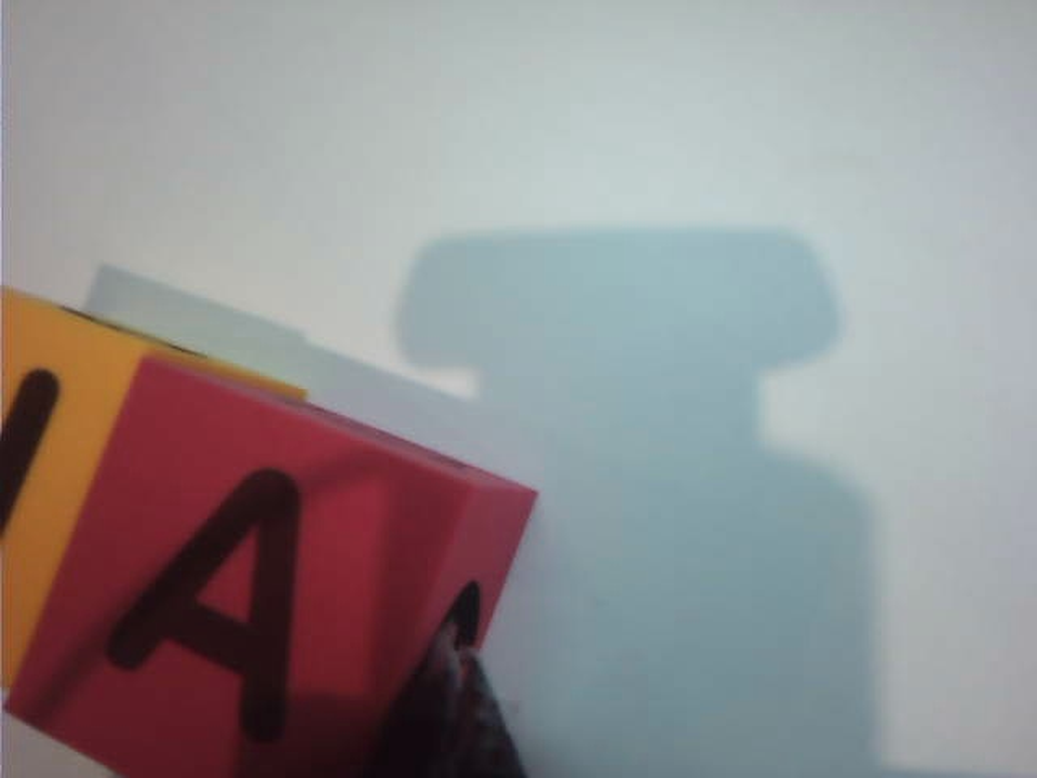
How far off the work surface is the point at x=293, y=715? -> Its height is 5 cm.
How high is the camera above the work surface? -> It's 14 cm up.
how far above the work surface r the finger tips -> The drop is 4 cm.
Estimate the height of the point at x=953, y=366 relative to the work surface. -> It's 0 cm up.
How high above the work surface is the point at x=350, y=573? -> It's 5 cm up.
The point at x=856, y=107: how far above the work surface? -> It's 0 cm up.
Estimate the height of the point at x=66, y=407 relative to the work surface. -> It's 5 cm up.
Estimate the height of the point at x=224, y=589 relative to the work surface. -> Its height is 5 cm.
